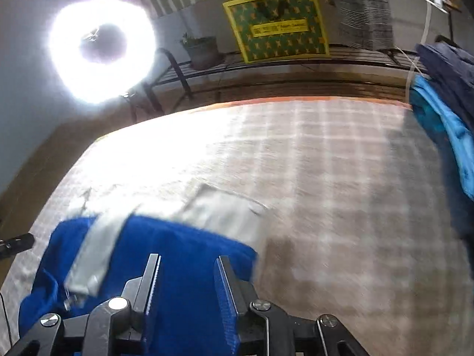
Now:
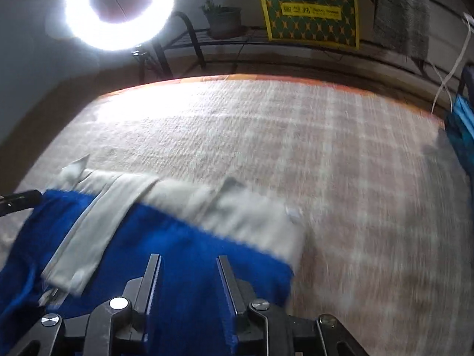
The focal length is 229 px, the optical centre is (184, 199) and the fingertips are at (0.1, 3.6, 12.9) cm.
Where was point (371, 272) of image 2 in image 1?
[340, 250]
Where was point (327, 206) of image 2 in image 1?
[295, 202]
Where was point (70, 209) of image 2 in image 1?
[79, 232]
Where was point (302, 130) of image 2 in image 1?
[271, 144]
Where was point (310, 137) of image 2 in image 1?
[278, 148]
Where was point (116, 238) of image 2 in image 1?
[119, 246]
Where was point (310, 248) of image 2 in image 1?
[279, 237]
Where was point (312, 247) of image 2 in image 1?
[282, 236]
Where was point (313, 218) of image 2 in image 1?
[284, 213]
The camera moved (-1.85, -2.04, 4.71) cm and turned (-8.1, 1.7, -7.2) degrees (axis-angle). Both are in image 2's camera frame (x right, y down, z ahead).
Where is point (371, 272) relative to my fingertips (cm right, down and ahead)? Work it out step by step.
Same point in image 1: (340, 250)
Lens distortion: too large to triangulate
Depth: about 12.9 cm
Right of the camera: about 14.9 cm
Down from the camera: about 5.8 cm
From the fingertips = (right, down, depth) - fingertips = (14.9, 5.8, 12.9) - (0.1, 3.6, 12.9) = (14.8, 2.2, 0.0) cm
Between the fingers? no
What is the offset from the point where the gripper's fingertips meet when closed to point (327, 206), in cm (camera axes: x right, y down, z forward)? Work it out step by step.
Same point in image 1: (295, 202)
Lens distortion: too large to triangulate
Depth: about 18.0 cm
Right of the camera: about 13.1 cm
Down from the camera: about 0.6 cm
From the fingertips = (right, down, depth) - fingertips = (13.1, 0.6, 18.0) - (0.1, 3.6, 12.9) = (13.0, -3.0, 5.1) cm
Between the fingers? no
